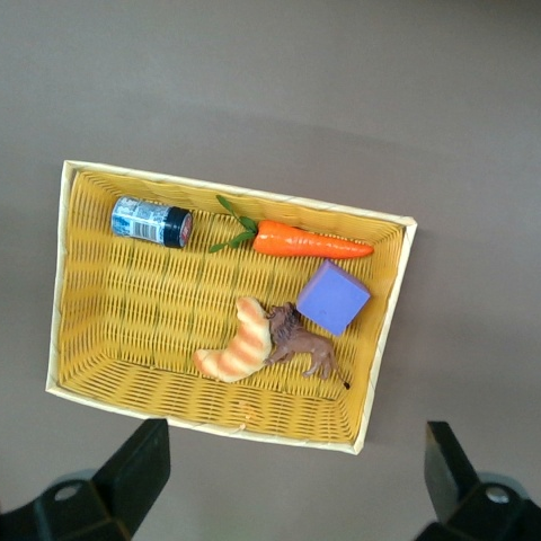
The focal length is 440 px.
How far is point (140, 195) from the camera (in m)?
0.519
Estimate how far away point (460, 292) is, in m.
0.562
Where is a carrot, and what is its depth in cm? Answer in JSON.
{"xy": [274, 237], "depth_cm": 51.4}
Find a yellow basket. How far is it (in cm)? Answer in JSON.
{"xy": [139, 303], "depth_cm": 56.0}
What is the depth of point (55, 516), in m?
0.096
